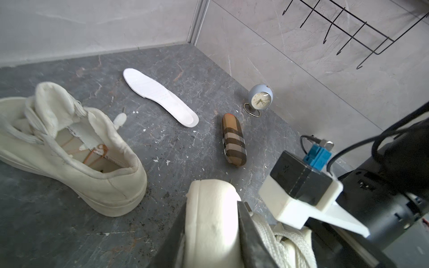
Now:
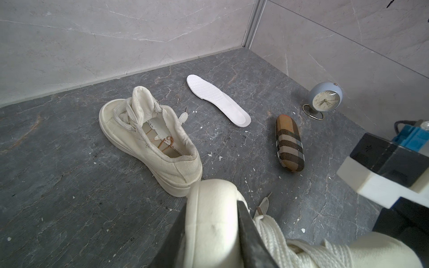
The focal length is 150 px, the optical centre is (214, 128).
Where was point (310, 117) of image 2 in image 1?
[249, 115]
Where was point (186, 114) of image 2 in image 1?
[123, 115]
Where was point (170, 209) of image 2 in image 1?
[107, 233]
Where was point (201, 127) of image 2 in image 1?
[144, 130]
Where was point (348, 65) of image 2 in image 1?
[276, 71]
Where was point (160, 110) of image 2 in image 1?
[85, 113]
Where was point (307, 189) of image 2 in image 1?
[249, 179]
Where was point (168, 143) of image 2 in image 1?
[100, 152]
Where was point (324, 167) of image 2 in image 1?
[261, 158]
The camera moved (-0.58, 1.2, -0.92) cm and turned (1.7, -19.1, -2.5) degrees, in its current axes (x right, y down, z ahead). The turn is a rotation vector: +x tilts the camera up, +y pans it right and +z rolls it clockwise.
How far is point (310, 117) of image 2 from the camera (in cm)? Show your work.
Match in image 1: (249, 115)
Lens distortion: small
Without the rotation = (249, 115) rotated by (-1.7, 19.1, 2.5) degrees = (309, 121)
Disparity in y = 121 − 117 = 4 px, too small to triangulate
Depth ≈ 49.8 cm
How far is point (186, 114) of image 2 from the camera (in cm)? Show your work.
Match in image 1: (123, 115)
Lens distortion: small
Without the rotation = (123, 115) rotated by (-1.7, 19.1, 2.5) degrees = (182, 118)
Disparity in x = 182 − 186 = -4 px, too small to triangulate
Depth ≈ 39.1 cm
